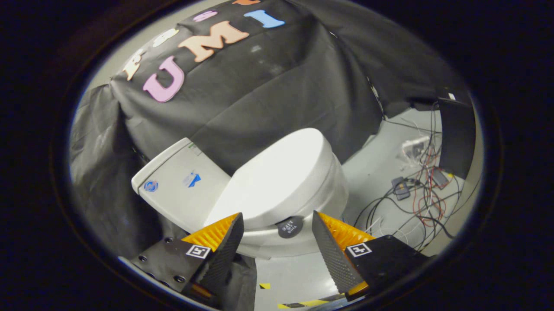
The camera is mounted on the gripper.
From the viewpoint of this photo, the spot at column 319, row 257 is 39.6 cm away.
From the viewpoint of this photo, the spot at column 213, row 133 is 67.4 cm away.
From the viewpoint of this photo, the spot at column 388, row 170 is 51.9 cm away.
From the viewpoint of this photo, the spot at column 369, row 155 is 68.5 cm away.
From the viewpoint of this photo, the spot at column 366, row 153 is 71.2 cm away.
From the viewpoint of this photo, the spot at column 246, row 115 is 66.4 cm away.
